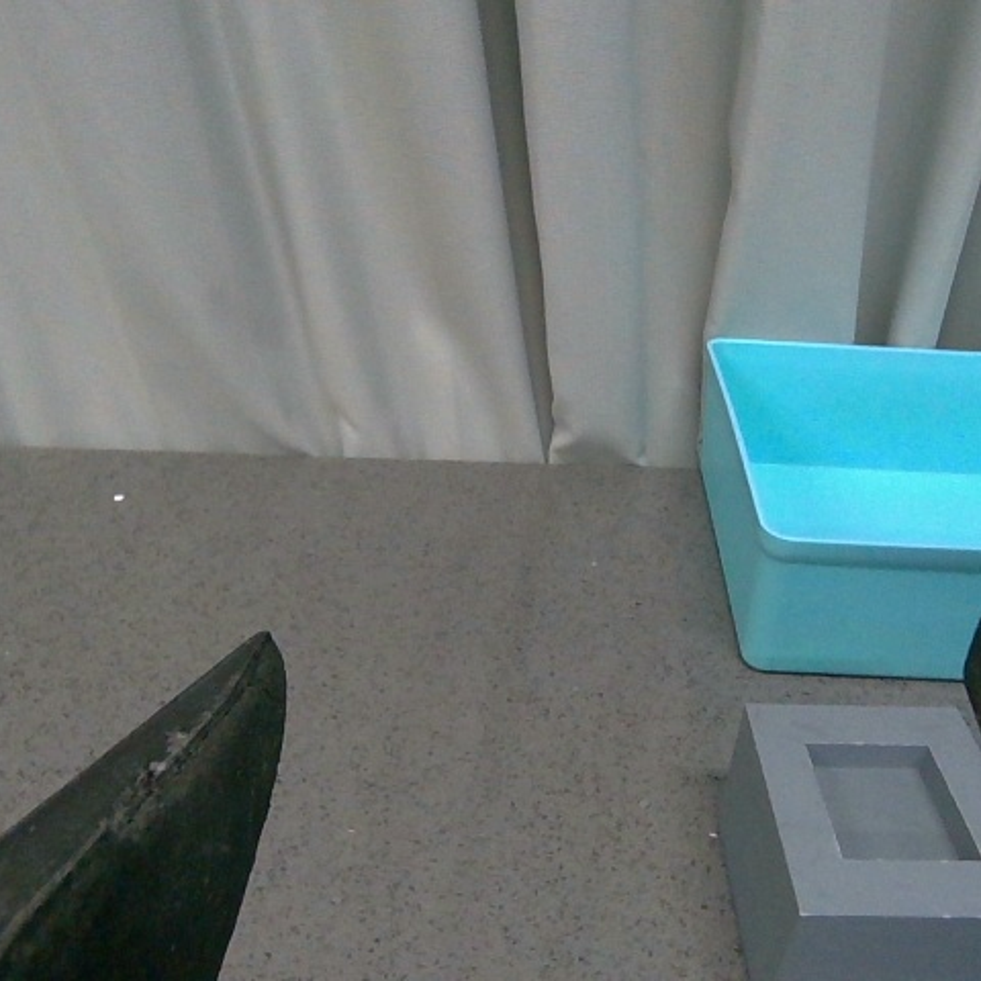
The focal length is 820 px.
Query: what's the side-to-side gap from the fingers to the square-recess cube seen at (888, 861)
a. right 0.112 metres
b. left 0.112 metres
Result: a
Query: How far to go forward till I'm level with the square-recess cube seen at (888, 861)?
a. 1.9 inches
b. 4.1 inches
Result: b
